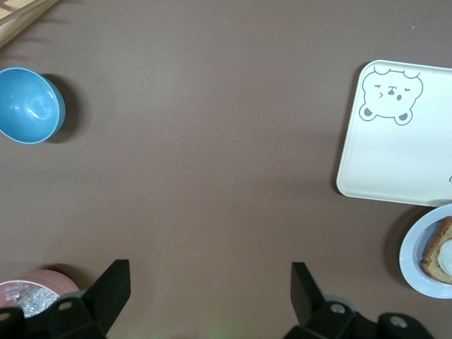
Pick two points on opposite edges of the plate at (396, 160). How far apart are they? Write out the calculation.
Actual span ~ 27.0 cm
Edge pixels: (393, 201), (409, 63)
Span in the image = sqrt((409 - 393)**2 + (201 - 63)**2) = 139 px
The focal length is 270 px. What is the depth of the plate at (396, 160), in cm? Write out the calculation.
Depth = focal length * actual span / span in the image = 270 * 27.0 / 139 = 52.4 cm
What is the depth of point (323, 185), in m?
0.566
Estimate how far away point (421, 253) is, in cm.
57.6
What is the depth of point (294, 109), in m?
0.532
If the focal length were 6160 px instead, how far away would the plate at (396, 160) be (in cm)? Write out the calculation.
Depth = focal length * actual span / span in the image = 6160 * 27.0 / 139 = 1196.5 cm
